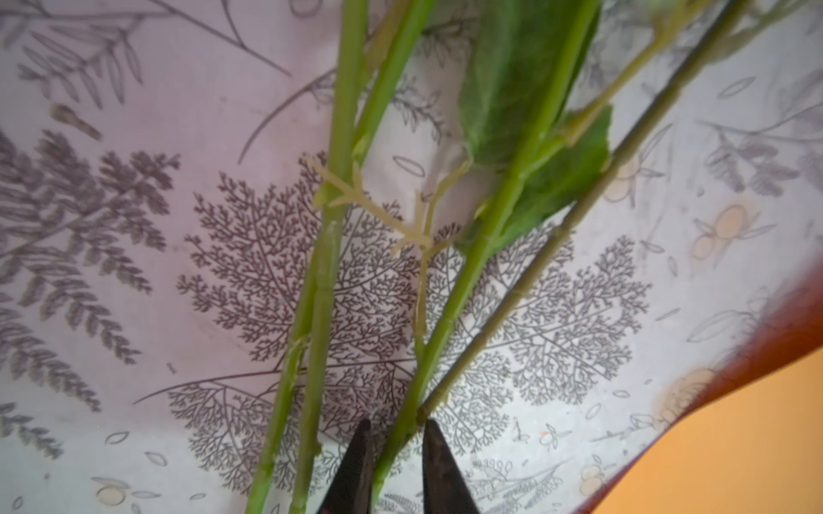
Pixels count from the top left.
| the stem at (698, 58) sideways correction | 0.08 meters right |
| forward gripper travel left to the stem at (698, 58) | 0.03 meters |
